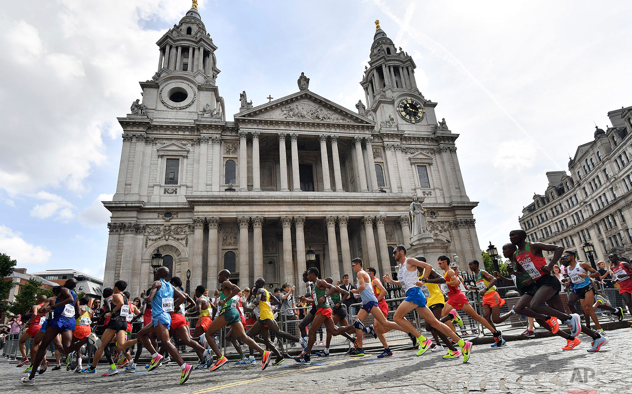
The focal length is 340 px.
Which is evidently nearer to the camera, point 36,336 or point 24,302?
point 36,336

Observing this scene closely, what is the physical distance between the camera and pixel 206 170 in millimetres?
29359

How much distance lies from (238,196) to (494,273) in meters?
20.5

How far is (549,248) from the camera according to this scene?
5453mm

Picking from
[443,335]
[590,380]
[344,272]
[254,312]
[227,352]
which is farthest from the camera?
[344,272]

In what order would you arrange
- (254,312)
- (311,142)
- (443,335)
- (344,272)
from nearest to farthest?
1. (443,335)
2. (254,312)
3. (344,272)
4. (311,142)

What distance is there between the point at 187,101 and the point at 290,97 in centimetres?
998

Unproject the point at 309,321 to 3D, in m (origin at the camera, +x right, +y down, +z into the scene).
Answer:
(-0.14, 2.80, 7.67)

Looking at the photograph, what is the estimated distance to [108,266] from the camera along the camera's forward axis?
2505cm

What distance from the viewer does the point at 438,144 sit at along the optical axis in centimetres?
3609

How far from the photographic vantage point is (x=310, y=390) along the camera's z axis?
14.4 feet

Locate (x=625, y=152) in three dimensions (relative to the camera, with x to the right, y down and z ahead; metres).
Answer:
(36.41, -5.28, 40.31)

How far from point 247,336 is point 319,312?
173cm

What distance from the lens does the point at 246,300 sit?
9.67m

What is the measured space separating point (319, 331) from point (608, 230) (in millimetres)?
51114

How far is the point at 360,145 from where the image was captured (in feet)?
105

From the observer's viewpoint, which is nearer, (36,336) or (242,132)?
(36,336)

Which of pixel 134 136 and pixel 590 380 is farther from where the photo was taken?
pixel 134 136

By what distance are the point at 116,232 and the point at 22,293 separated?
3096cm

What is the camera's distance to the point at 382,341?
7.12 meters

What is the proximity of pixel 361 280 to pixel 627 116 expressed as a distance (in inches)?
1972

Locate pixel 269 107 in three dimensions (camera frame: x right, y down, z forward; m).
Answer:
(-4.18, -8.14, 31.02)

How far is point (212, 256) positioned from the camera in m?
24.8
